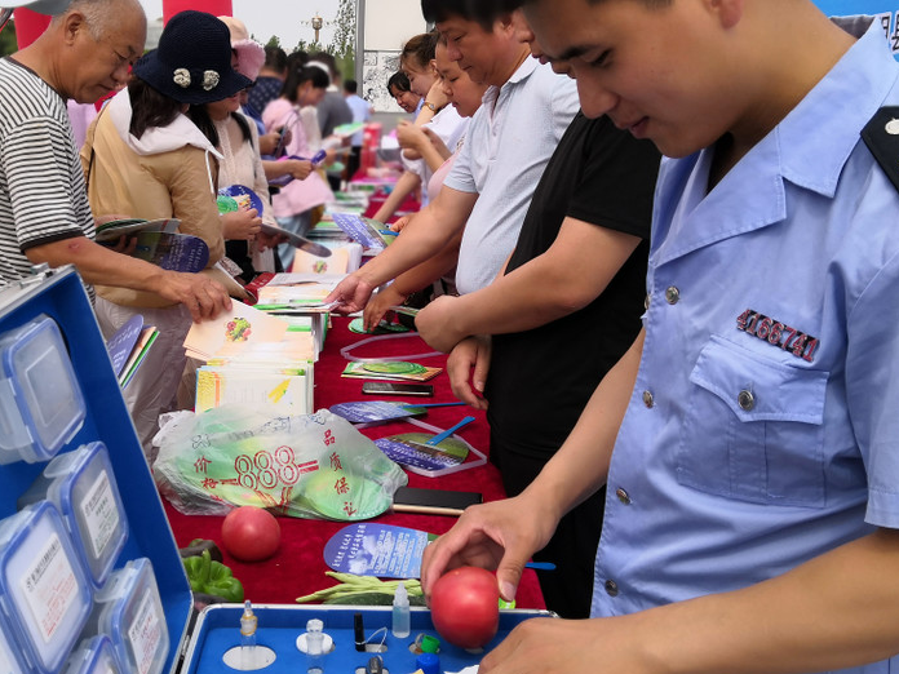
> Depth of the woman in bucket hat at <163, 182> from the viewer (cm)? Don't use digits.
two hundred twenty-seven centimetres
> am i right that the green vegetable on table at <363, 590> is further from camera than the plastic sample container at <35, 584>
yes
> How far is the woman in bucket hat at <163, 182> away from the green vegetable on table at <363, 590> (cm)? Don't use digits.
one hundred thirty-nine centimetres
